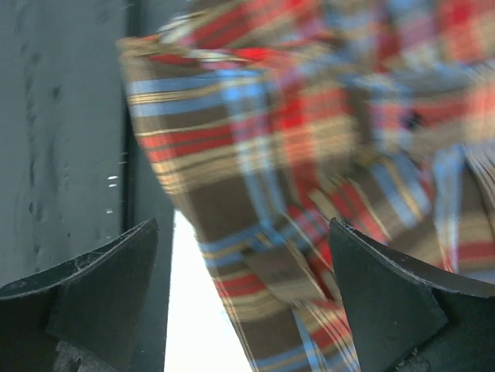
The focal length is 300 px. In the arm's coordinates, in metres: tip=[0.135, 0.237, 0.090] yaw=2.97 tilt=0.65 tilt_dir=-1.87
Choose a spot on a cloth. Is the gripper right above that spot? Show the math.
Cloth: pixel (288, 115)
Going straight down, the gripper lands at: (233, 195)
Error right in the image: about 0.036 m
Error up in the image: about 0.054 m
Image right, in the arm's axes = (cos(yaw), sin(yaw)) = (cos(2.97), sin(2.97)) = (-0.985, 0.171)
Image up, in the arm's axes = (-sin(yaw), cos(yaw)) = (-0.171, -0.985)
Move = error right * image right + error up * image up = 0.036 * (-0.985, 0.171) + 0.054 * (-0.171, -0.985) = (-0.045, -0.047) m
New position = tip + move = (0.135, 0.237) + (-0.045, -0.047) = (0.090, 0.190) m
Distance to move = sqrt((-0.045)^2 + (-0.047)^2) = 0.065 m
Lined up (within 0.02 m)? 0.065 >= 0.02, so no
